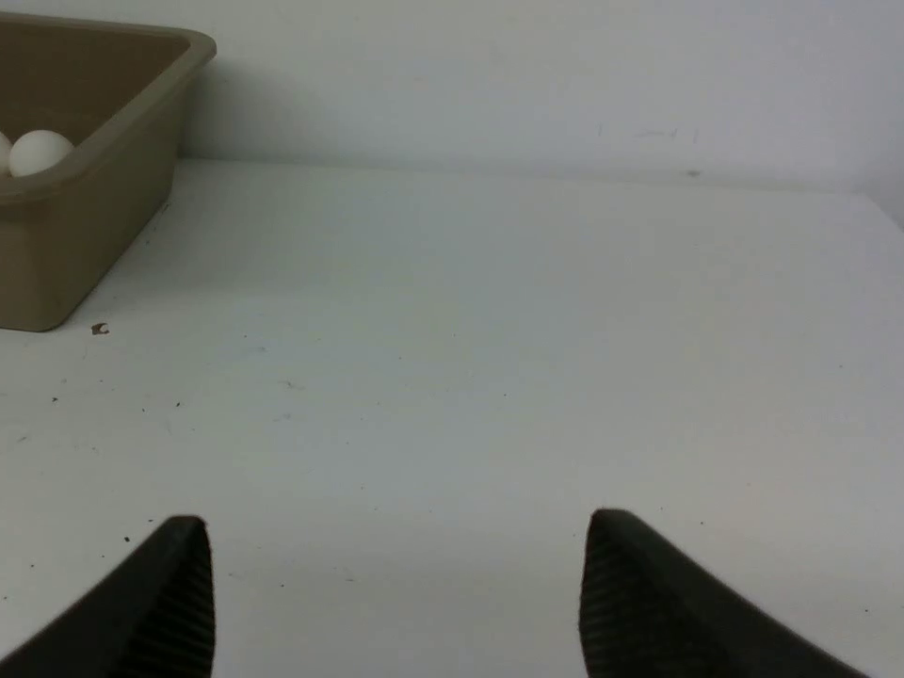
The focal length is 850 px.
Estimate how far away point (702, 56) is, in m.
0.538
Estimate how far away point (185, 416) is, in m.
0.370
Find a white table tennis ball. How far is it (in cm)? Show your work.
Location: (40, 149)
Edges: (9, 160), (67, 140)
Size in the image = √((67 − 9)² + (160 − 140)²) = 61 px
Real size ≈ 3.5 cm
Distance = focal length × real size ÷ size in the image = 850 × 3.5 ÷ 61 = 48.8 cm
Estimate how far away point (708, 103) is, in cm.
55.4
